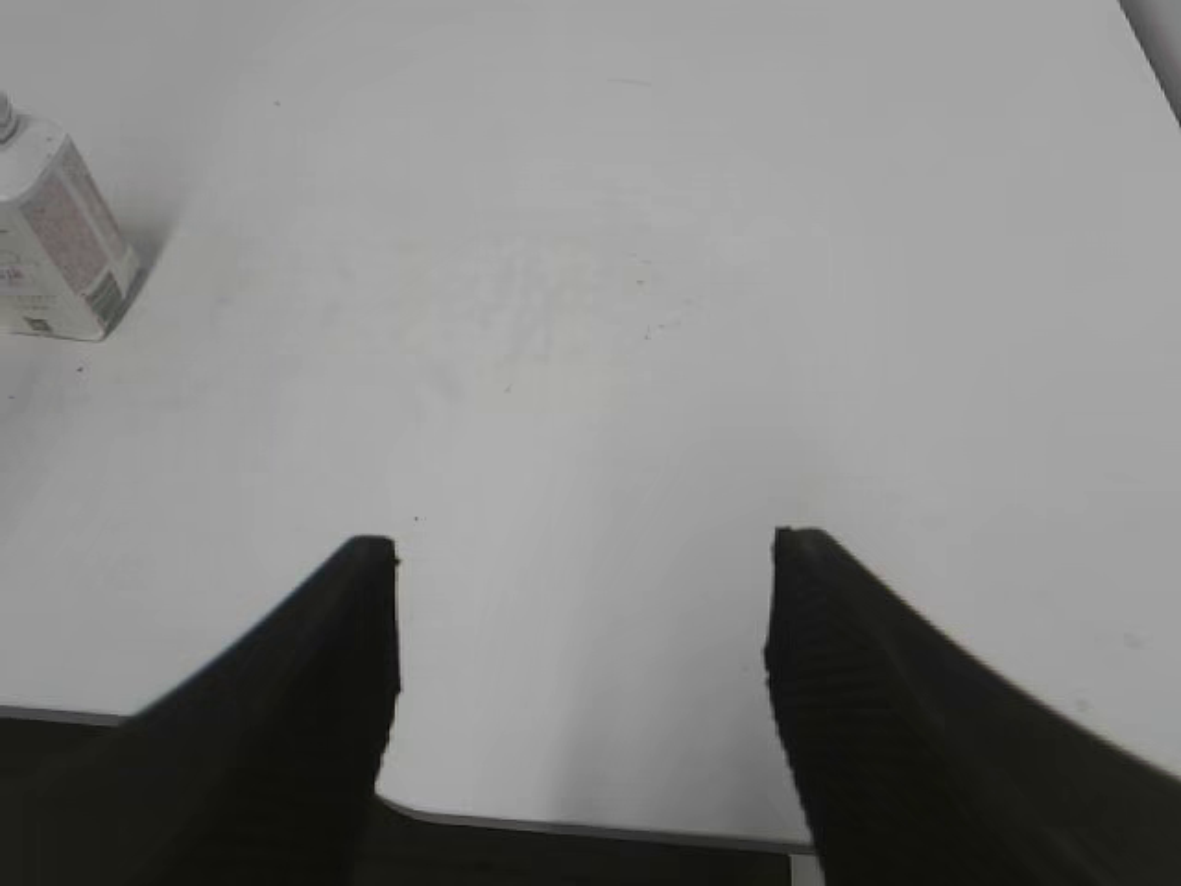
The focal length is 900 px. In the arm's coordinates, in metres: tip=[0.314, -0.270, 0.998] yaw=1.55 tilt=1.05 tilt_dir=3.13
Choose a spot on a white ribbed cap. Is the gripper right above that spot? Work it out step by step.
White ribbed cap: at (10, 120)
Going straight down, the gripper lands at: (585, 877)
Error right in the picture ≈ -0.229 m
Error up in the picture ≈ 0.262 m
Picture right, in the arm's axes = (cos(yaw), sin(yaw)) = (cos(1.55), sin(1.55)) = (0.021, 1.000)
Picture up, in the arm's axes = (-sin(yaw), cos(yaw)) = (-1.000, 0.021)
Move = error right × picture right + error up × picture up = -0.229 × (0.021, 1.000) + 0.262 × (-1.000, 0.021) = (-0.267, -0.223) m
Goal = tip + move = (0.314, -0.270) + (-0.267, -0.223) = (0.047, -0.493) m
Distance to move = √((-0.267)² + (-0.223)²) = 0.348 m
Lined up (within 0.02 m)? 0.348 ≥ 0.02, so no
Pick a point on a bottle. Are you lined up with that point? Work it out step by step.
Bottle: at (67, 263)
Going straight down, the gripper lands at: (585, 877)
Error right in the picture ≈ -0.221 m
Error up in the picture ≈ 0.235 m
Picture right, in the arm's axes = (cos(yaw), sin(yaw)) = (cos(1.55), sin(1.55)) = (0.021, 1.000)
Picture up, in the arm's axes = (-sin(yaw), cos(yaw)) = (-1.000, 0.021)
Move = error right × picture right + error up × picture up = -0.221 × (0.021, 1.000) + 0.235 × (-1.000, 0.021) = (-0.240, -0.216) m
Goal = tip + move = (0.314, -0.270) + (-0.240, -0.216) = (0.074, -0.486) m
Distance to move = √((-0.240)² + (-0.216)²) = 0.323 m
Lined up (within 0.02 m)? 0.323 ≥ 0.02, so no
